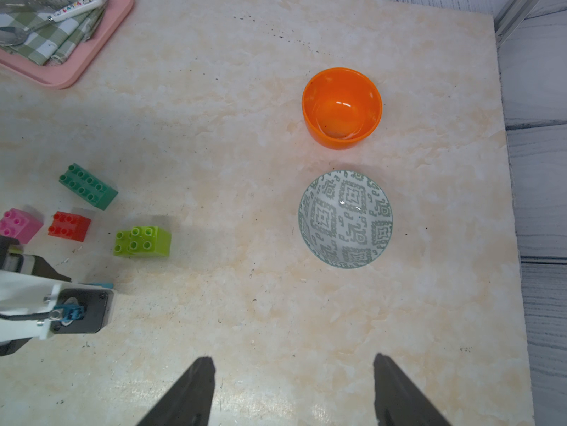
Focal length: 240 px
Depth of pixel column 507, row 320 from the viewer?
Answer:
~32.0 cm
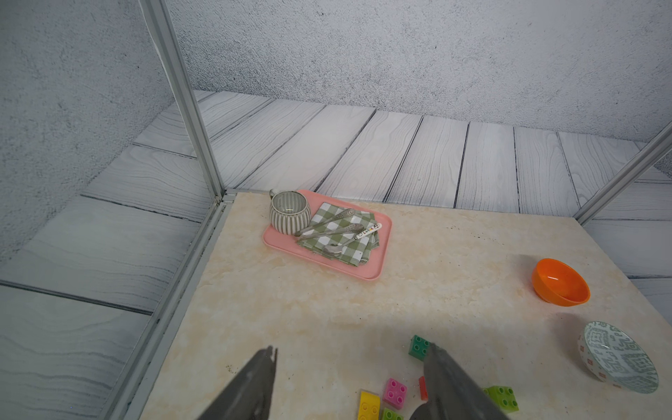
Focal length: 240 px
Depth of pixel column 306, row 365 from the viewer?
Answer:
~41.4 cm
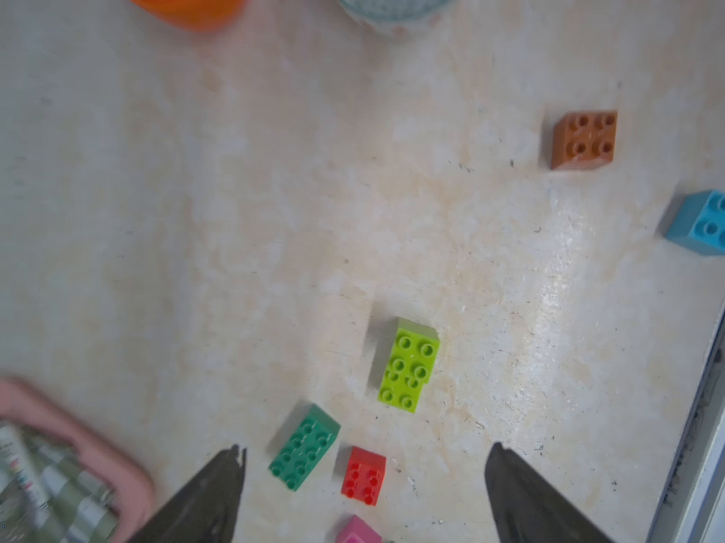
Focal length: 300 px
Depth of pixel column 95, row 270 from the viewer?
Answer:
~27.2 cm
